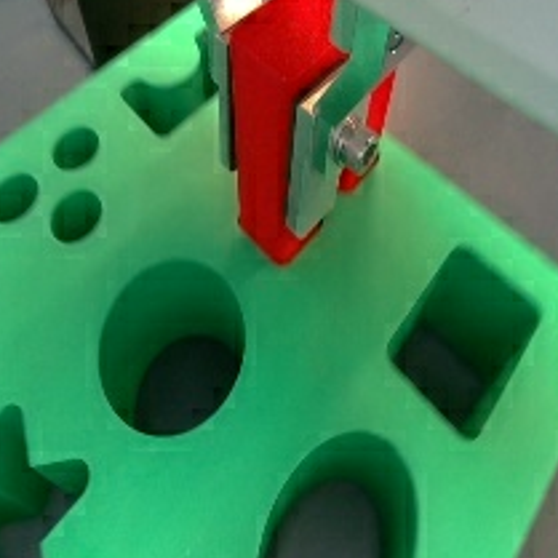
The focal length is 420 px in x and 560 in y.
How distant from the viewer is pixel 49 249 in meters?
0.162

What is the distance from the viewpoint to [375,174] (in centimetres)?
18.2

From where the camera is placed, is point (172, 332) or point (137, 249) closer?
point (137, 249)

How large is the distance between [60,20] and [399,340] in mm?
303

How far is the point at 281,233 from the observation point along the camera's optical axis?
0.153 metres

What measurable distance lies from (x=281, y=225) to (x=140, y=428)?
0.309ft

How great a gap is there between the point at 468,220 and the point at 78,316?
0.155 m

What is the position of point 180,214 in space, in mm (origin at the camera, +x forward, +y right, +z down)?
(171, -41, -20)

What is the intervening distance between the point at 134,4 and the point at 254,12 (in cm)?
19.3

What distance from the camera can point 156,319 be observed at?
17.9 cm

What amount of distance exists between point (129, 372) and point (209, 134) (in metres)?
0.087

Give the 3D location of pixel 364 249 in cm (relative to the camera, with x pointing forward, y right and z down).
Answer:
(16.6, 3.3, -0.9)

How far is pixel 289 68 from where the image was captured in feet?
0.374

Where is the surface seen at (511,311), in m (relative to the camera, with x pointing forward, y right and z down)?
(0.165, 0.088, 0.009)

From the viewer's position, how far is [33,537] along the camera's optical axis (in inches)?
6.33

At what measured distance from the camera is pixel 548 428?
0.140m

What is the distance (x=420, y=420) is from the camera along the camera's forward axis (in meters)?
0.139

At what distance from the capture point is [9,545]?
159 millimetres

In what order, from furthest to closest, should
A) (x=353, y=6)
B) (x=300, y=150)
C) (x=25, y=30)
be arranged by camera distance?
(x=25, y=30) → (x=300, y=150) → (x=353, y=6)

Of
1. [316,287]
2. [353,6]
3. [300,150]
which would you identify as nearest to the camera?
[353,6]

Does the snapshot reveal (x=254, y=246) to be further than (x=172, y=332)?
No

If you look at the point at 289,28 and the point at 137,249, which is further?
the point at 137,249

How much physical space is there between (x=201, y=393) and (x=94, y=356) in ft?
0.187
